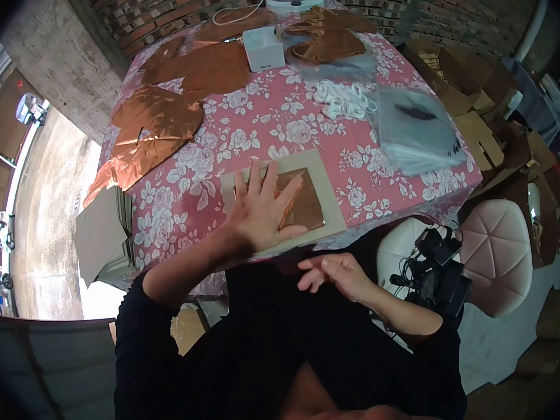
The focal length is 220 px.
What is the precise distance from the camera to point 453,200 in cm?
44.1

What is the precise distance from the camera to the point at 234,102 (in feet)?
1.46

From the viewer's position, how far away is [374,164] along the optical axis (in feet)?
1.22

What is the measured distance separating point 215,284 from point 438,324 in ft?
3.37

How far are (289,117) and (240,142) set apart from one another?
11.4 cm

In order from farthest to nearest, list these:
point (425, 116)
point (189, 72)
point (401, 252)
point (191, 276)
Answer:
point (401, 252)
point (189, 72)
point (425, 116)
point (191, 276)

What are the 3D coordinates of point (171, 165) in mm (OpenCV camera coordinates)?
(-235, -93, 415)

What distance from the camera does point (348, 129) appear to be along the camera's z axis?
0.40m

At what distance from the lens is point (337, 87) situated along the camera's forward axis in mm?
397

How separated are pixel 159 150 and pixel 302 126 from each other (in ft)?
1.07

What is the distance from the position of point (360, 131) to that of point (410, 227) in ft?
1.42

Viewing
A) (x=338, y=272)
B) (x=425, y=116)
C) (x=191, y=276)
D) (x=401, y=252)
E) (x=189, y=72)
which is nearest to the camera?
(x=191, y=276)

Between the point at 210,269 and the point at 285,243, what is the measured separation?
0.413 ft

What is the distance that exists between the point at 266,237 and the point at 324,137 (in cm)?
22.5

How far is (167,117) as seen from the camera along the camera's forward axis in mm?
454

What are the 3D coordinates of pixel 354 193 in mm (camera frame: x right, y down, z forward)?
(130, -28, 360)

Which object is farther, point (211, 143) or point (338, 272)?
point (211, 143)

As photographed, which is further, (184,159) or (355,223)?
(184,159)

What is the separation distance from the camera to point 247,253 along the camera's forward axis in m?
0.33

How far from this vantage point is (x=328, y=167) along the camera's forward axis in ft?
1.25

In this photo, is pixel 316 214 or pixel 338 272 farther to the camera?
pixel 316 214

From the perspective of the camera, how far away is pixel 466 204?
967mm

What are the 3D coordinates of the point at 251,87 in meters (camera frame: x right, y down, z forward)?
(-0.070, -0.292, 0.454)
